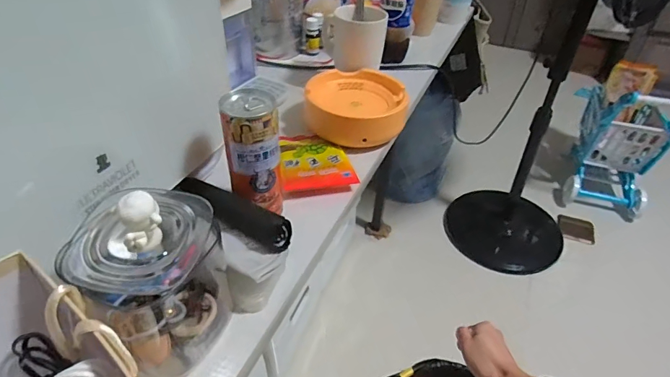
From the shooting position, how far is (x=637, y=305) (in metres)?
1.323

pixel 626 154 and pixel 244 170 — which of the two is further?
pixel 626 154

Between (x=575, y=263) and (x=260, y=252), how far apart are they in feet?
4.626

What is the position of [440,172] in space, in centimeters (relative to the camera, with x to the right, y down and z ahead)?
(35.9, -5.6, 141.1)

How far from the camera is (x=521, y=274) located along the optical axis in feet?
4.357

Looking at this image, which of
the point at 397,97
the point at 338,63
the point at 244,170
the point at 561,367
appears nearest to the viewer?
the point at 244,170

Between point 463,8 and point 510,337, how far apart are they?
1.005 m

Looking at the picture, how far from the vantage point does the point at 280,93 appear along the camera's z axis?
2.032 ft

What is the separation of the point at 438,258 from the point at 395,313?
0.275 metres

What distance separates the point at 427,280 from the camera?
1.380 metres

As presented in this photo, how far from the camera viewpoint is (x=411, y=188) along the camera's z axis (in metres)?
1.397

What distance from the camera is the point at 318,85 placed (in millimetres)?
559

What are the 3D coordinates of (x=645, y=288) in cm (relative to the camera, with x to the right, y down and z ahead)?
(100.0, 32.2, 132.8)

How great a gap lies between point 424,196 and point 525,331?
20.84 inches

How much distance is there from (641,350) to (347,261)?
0.935m

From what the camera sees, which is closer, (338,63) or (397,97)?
(397,97)

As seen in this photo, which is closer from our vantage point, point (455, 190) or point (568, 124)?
point (455, 190)

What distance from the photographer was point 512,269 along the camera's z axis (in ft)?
4.385

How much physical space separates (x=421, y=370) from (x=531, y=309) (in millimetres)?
690

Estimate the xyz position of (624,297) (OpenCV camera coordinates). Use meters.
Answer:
(0.947, 0.357, 1.349)

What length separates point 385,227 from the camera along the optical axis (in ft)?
4.598

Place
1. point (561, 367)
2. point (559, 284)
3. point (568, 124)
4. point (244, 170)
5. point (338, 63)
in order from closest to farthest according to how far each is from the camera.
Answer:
point (244, 170) → point (338, 63) → point (561, 367) → point (559, 284) → point (568, 124)

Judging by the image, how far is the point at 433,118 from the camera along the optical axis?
4.271 ft
